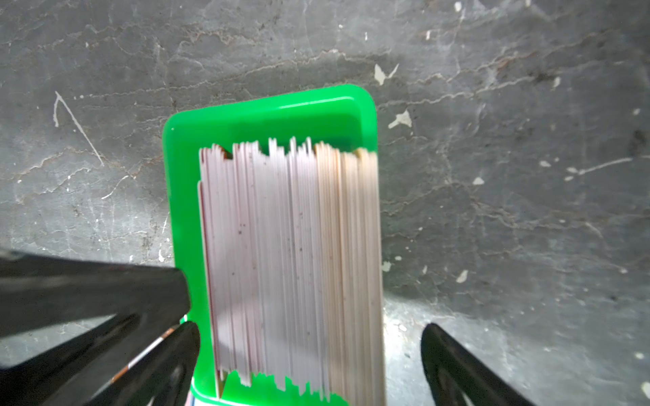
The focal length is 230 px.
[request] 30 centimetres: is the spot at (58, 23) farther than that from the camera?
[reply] No
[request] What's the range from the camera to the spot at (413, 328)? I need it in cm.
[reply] 12.3 centimetres
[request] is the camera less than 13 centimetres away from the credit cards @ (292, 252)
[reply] Yes
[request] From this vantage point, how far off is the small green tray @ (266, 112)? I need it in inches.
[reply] 3.6 inches
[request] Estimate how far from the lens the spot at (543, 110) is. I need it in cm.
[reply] 10.1 centimetres
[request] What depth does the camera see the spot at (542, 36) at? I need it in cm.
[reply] 9.9 centimetres
